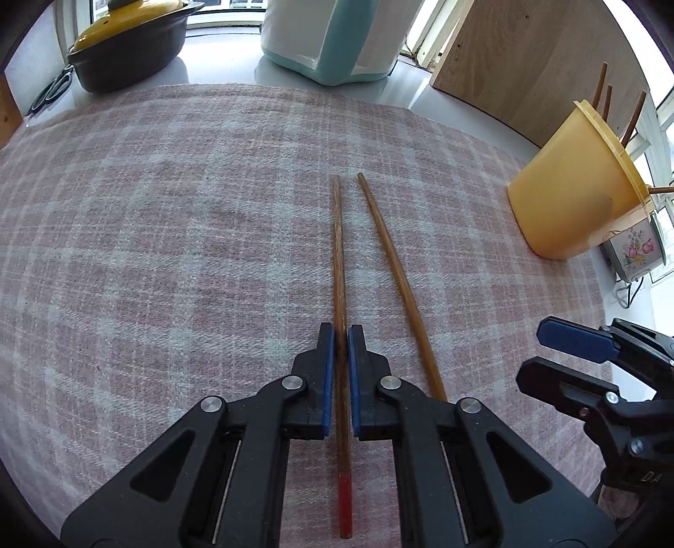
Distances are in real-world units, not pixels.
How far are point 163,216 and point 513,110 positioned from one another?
0.517 metres

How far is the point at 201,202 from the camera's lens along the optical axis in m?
0.136

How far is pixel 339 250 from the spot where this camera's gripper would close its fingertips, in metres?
0.046

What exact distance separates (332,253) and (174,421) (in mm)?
125

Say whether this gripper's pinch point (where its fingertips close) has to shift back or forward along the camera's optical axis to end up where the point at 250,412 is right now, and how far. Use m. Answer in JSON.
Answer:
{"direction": "back", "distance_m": 0.062}

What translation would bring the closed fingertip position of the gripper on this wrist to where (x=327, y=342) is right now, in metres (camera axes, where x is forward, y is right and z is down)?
(-0.028, -0.004, -0.004)

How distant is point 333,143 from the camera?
184mm

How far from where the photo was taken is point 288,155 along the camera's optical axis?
16.6cm

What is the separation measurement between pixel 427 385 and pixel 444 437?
2.75 inches

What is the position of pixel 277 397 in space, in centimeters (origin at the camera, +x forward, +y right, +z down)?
(7.1, -1.9, 4.0)

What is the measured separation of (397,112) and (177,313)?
255mm

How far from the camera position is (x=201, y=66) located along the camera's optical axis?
20.0 cm

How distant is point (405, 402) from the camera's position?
0.225 feet

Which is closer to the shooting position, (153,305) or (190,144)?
(153,305)

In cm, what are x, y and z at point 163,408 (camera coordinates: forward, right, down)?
(9.0, -8.4, 6.9)

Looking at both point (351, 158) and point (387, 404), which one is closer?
point (387, 404)

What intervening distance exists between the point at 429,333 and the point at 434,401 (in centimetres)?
7.4

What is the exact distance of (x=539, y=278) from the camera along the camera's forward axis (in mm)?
196

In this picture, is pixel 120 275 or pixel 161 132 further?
pixel 161 132

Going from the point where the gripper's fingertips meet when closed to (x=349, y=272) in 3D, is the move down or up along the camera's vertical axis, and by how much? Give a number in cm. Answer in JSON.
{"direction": "up", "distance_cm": 3.1}

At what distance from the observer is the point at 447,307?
154 millimetres

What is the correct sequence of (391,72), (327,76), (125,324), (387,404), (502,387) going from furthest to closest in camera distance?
(391,72), (327,76), (502,387), (125,324), (387,404)

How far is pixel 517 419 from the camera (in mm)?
134

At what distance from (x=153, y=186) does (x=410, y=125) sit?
0.231m

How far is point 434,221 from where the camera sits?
0.179m

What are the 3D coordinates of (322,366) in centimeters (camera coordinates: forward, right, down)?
(8.8, -0.6, 3.6)

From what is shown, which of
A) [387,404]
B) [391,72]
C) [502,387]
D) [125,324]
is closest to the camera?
[387,404]
